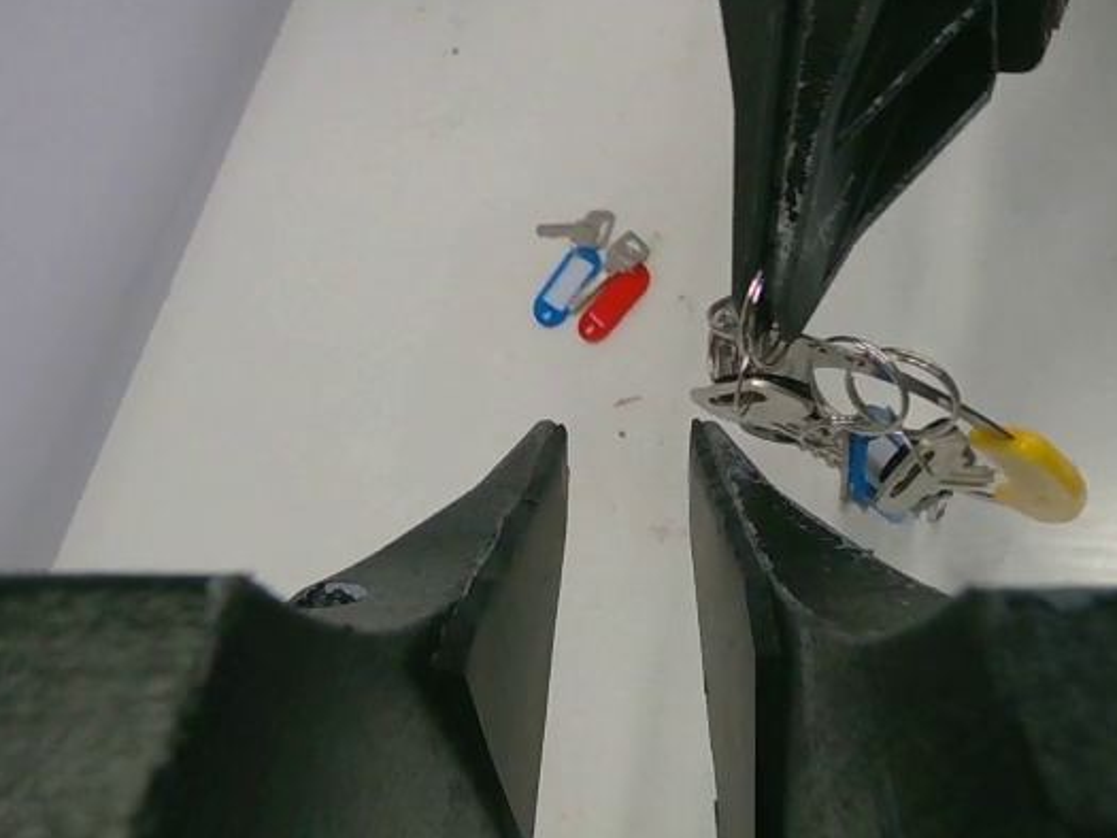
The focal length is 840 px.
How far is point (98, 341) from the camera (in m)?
0.655
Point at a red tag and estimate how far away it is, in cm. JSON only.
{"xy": [618, 296], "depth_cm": 42.8}
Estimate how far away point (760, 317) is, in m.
0.163
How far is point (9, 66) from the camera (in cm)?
61.0
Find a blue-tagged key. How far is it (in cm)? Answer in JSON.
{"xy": [579, 266], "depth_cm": 44.8}
